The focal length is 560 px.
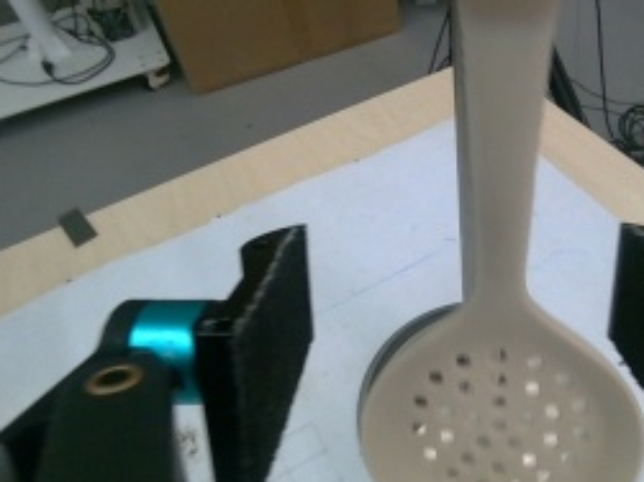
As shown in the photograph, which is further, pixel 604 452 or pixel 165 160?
pixel 165 160

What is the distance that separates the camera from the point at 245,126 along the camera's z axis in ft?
5.726

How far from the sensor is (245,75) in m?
1.938

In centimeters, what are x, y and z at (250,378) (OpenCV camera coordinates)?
(-0.9, 1.8, 7.4)

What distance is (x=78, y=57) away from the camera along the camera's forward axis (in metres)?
2.031

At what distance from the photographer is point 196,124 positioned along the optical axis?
5.891 ft

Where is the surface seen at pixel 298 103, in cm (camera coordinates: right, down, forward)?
(-6.5, -43.1, 178.2)

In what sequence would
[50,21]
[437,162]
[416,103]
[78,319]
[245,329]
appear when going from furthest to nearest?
[50,21] > [416,103] > [437,162] > [78,319] > [245,329]

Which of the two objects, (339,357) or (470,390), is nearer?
(470,390)

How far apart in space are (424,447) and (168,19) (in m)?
1.803

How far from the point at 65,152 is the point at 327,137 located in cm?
148.4

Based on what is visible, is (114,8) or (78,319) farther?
(114,8)

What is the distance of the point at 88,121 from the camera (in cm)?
191.2

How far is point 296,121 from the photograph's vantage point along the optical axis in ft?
5.637

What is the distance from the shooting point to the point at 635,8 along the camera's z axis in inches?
71.83

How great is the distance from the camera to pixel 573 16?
186.2 centimetres

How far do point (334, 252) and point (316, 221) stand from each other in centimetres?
3.9

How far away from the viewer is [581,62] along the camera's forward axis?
166.9cm

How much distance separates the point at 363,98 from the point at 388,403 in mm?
1628

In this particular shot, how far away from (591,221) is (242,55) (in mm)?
1672

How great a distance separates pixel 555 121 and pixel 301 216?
0.855 ft

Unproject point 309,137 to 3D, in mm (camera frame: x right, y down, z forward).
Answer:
(-10, -103, 563)

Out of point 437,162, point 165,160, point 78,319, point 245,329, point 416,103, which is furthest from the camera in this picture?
point 165,160
